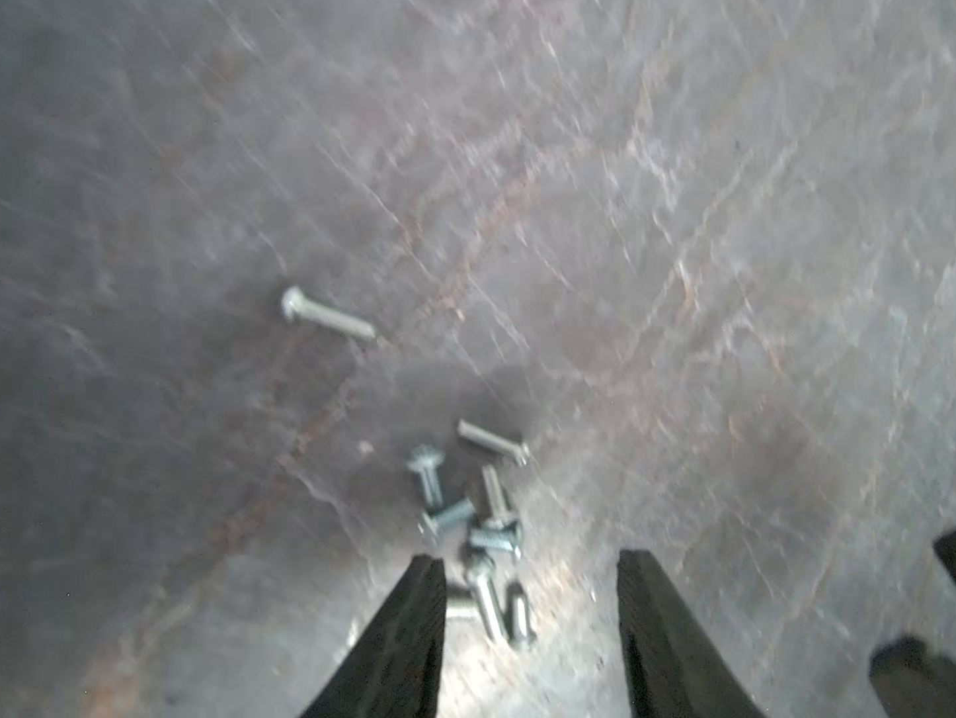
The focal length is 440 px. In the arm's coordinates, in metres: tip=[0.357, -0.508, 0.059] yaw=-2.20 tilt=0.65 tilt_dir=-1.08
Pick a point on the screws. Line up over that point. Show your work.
Screws: pixel (496, 541)
Where the gripper would land: (484, 524)
Offset right in the picture ≈ 0.004 m
Offset up in the picture ≈ -0.005 m
Picture right, in the arm's axes = (cos(yaw), sin(yaw)) = (cos(-2.20), sin(-2.20)) = (-0.589, -0.808)
Picture up, in the arm's axes = (-sin(yaw), cos(yaw)) = (0.808, -0.589)
Move = offset right * picture right + offset up * picture up = 0.004 * (-0.589, -0.808) + (-0.005) * (0.808, -0.589) = (-0.006, 0.000) m
Target = tip + move = (0.357, -0.508) + (-0.006, 0.000) = (0.351, -0.508) m
Length of the move = sqrt((-0.006)^2 + 0.000^2) = 0.006 m
Already lined up (within 0.02 m)? 0.006 < 0.02, so yes
